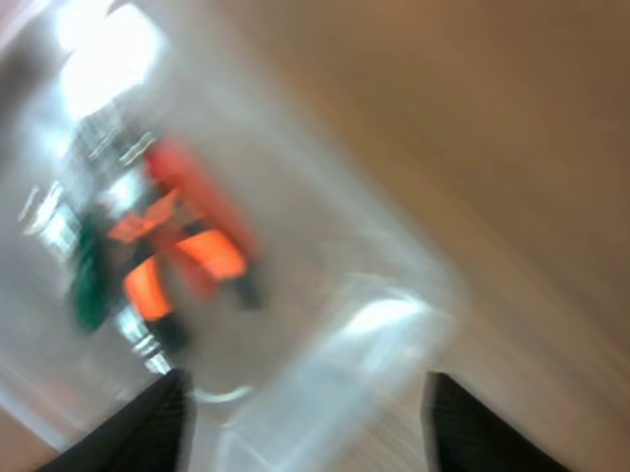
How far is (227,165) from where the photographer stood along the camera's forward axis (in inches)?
11.54

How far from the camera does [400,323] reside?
31.3 cm

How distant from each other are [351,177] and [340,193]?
1.4 cm

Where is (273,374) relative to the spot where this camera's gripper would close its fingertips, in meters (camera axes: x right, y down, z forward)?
(-0.028, 0.064, 0.208)

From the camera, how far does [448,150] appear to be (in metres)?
0.311

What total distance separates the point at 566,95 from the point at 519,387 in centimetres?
22.4

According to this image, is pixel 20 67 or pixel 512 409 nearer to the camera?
pixel 20 67

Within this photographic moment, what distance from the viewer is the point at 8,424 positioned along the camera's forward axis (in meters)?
0.283

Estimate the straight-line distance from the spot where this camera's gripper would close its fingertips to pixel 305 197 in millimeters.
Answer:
215

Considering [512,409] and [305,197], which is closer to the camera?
[305,197]

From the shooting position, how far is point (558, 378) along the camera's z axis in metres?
0.330

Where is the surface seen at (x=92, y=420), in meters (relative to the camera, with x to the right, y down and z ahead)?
(-0.153, 0.127, 0.289)

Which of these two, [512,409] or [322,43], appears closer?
[322,43]

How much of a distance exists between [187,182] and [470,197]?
0.669ft

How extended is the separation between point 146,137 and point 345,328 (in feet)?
0.632

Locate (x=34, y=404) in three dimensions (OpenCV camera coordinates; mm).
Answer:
(-191, 115, 284)

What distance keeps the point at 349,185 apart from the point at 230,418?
0.611 ft

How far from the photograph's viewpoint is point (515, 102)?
0.316 metres

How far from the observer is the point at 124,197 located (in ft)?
0.937

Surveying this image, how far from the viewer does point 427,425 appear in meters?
0.318

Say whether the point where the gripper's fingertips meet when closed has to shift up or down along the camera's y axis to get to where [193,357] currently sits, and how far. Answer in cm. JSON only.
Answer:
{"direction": "down", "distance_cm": 5.0}

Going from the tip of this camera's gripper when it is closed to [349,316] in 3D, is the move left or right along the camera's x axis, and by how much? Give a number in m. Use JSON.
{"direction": "right", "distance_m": 0.027}

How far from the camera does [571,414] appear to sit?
0.332 metres

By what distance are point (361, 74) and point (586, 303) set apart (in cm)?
24.4

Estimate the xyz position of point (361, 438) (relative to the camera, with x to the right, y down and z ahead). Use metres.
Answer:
(0.034, 0.149, 0.313)
